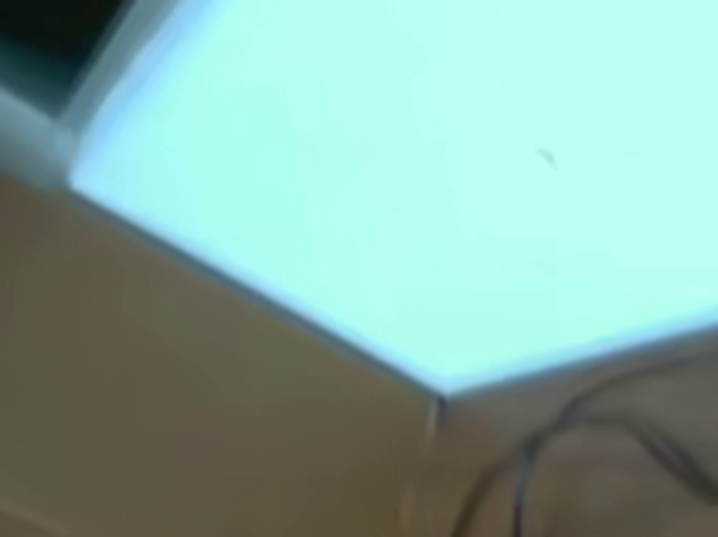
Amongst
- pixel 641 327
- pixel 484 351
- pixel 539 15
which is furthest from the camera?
pixel 484 351

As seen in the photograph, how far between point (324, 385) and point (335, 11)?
0.407 meters

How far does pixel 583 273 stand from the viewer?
66.4 cm

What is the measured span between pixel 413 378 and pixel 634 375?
0.801 feet

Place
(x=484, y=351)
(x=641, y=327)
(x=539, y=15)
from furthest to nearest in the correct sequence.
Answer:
(x=484, y=351) > (x=641, y=327) > (x=539, y=15)

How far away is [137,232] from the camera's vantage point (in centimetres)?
82.5

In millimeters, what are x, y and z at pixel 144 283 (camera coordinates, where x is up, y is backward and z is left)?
(-11, -819, 161)

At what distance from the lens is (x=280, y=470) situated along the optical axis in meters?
0.840

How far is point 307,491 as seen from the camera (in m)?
0.847

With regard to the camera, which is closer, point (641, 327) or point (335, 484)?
point (641, 327)

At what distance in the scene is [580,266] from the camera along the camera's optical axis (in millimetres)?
662

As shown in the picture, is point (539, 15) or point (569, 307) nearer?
point (539, 15)

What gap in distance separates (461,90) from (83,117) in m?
0.327

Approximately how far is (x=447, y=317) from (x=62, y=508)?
29.9 cm

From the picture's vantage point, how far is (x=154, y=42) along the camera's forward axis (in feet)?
2.041

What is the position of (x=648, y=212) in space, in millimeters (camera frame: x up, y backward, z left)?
(30, -588, -150)

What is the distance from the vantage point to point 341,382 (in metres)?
0.881

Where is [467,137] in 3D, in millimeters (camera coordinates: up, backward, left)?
(69, -582, -56)

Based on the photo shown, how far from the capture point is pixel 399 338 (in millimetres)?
850

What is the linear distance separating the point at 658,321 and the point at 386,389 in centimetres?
27.3

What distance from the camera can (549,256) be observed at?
2.174 feet

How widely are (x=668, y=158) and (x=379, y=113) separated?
0.492ft

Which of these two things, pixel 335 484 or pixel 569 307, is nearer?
pixel 569 307
